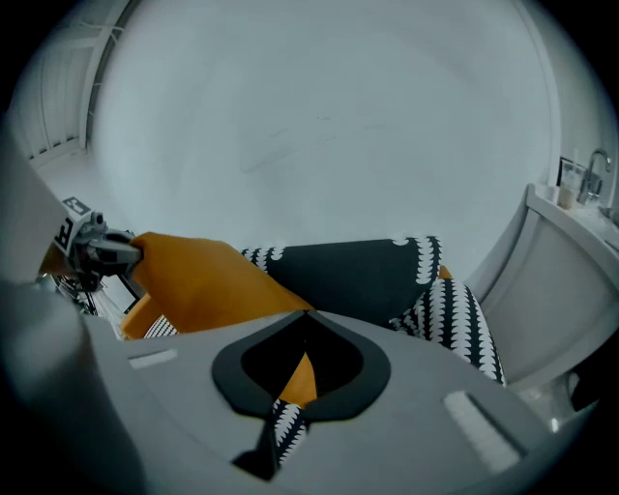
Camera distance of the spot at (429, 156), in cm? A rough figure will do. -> Roughly 27 centimeters.
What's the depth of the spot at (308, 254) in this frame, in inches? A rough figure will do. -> The depth is 19 inches.
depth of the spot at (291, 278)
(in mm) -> 479 millimeters from the camera.
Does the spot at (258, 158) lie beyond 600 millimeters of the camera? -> no
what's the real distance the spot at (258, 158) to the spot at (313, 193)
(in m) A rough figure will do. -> I'd say 0.19 meters.
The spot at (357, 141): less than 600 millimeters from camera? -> yes
